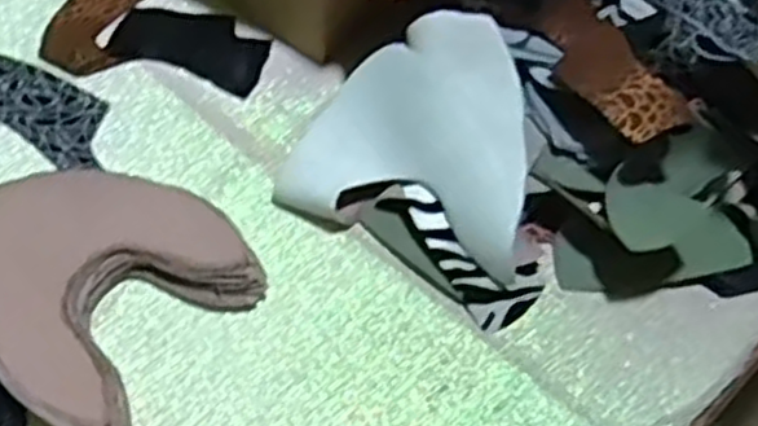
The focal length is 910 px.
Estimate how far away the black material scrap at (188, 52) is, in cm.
69.5
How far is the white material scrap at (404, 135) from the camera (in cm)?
60.0
